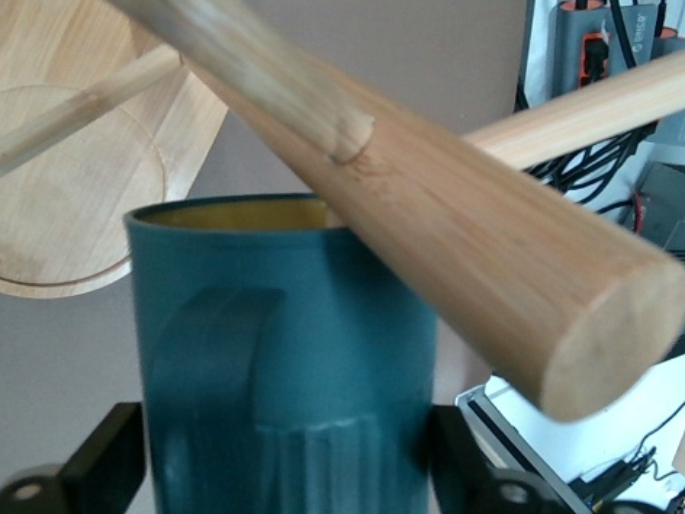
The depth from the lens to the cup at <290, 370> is 11 centimeters.
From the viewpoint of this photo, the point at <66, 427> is 40 centimeters away.
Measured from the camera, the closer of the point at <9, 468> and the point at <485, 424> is the point at <9, 468>.
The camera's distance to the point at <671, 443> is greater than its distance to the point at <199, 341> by 100 centimeters.
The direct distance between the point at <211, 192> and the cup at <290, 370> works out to 26 centimeters.
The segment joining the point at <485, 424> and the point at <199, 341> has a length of 55 centimeters.
